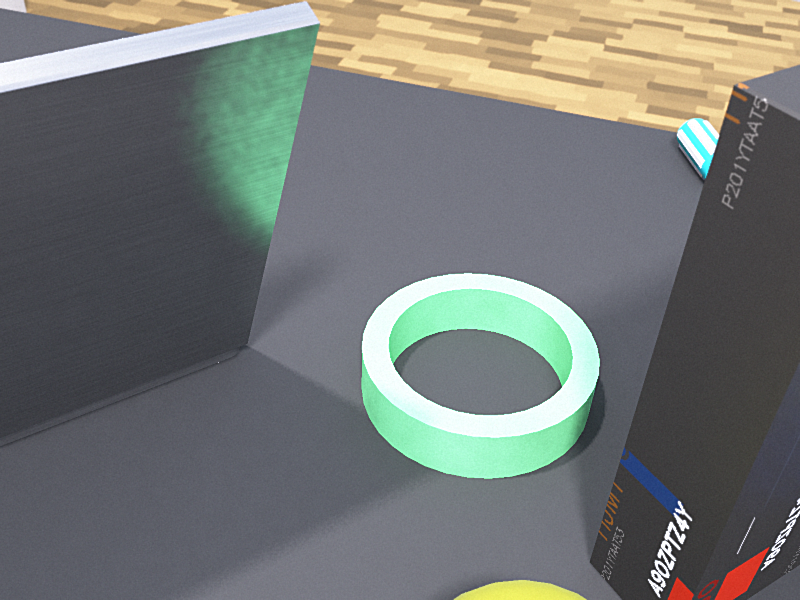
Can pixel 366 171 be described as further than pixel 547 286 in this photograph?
Yes

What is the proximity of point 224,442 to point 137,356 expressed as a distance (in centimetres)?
4.8

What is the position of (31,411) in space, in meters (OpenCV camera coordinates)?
(-0.140, 0.042, 0.333)

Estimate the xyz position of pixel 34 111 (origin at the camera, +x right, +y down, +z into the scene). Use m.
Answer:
(-0.084, -0.043, 0.202)

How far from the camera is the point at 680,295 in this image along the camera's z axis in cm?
23.0

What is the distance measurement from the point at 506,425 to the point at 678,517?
0.274 feet

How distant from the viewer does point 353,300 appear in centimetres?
42.0

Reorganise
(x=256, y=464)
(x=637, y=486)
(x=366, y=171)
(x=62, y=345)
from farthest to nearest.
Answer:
(x=366, y=171)
(x=256, y=464)
(x=62, y=345)
(x=637, y=486)

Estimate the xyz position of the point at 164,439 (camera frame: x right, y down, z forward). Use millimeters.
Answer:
(-94, 56, 351)

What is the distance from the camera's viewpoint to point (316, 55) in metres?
2.40

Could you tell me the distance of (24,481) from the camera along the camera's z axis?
0.33 meters

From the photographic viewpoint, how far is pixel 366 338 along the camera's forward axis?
0.36 m

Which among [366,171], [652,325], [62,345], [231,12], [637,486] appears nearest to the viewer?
[637,486]

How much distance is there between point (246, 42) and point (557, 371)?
22.0cm

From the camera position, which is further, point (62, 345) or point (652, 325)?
point (652, 325)

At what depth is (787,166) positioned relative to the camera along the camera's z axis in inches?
7.44

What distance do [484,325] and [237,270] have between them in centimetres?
13.2

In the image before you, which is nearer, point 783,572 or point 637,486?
point 637,486

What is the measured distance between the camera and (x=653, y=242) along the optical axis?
0.47 metres

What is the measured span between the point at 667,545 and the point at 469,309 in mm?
157

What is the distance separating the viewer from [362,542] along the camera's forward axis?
31.7 centimetres

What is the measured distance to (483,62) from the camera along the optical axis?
2397 mm

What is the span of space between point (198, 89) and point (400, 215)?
0.843 feet
